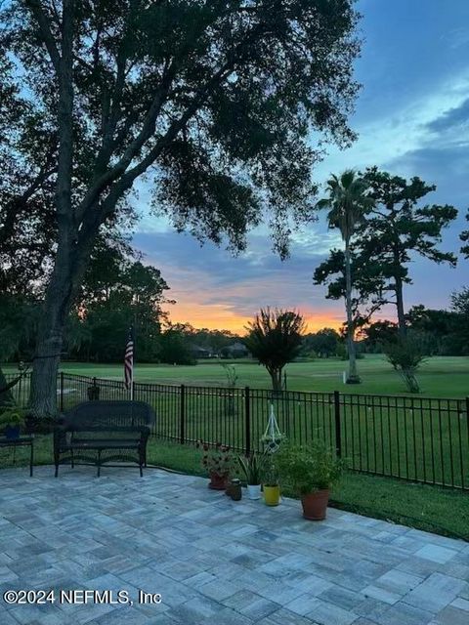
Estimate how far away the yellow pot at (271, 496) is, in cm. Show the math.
Endpoints: (271, 486), (271, 506)
Real size ≈ 21.5 cm
Size in the image = 506 - 486 = 20 px
Focal length ≈ 480 px
Depth = focal length · real size / size in the image = 480 · 21.5 / 20 = 516.0 cm
